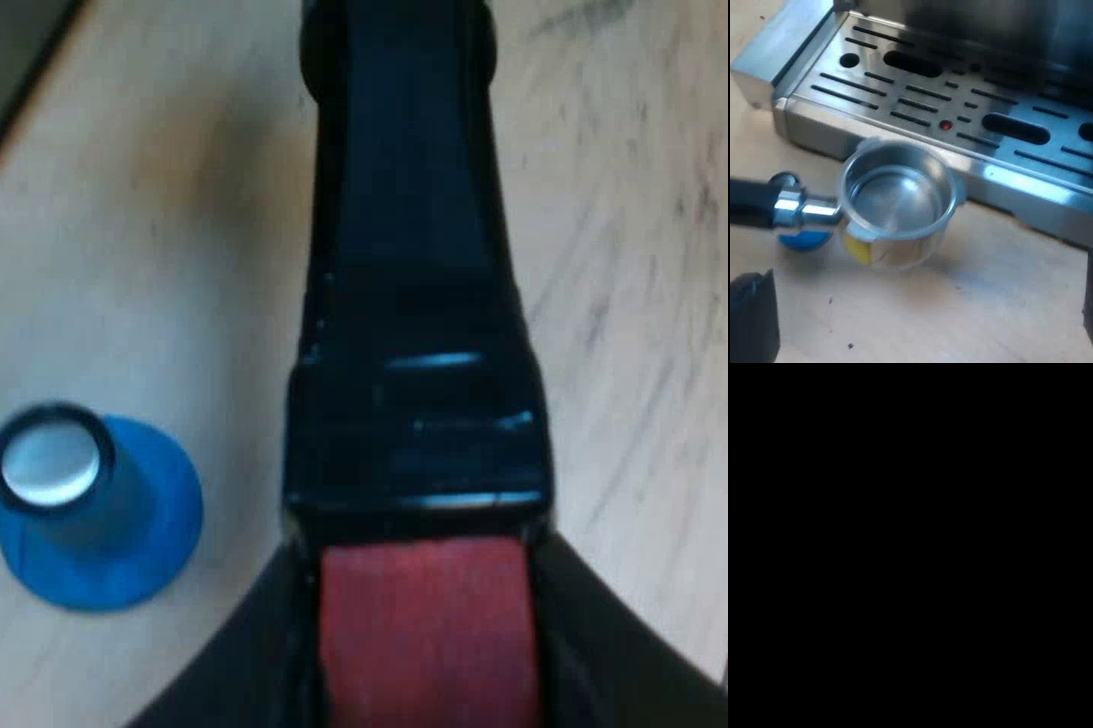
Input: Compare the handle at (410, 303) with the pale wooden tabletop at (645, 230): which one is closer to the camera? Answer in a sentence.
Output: The handle is closer.
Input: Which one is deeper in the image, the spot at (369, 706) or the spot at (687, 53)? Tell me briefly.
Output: Farther: the spot at (687, 53)
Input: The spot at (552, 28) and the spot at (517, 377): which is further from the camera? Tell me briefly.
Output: Farther: the spot at (552, 28)
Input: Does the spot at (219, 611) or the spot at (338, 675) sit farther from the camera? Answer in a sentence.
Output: It would be the spot at (219, 611).
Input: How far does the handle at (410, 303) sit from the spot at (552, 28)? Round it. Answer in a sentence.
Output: My estimate is 25 cm.
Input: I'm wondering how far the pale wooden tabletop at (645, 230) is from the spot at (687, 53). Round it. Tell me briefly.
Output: ~7 cm
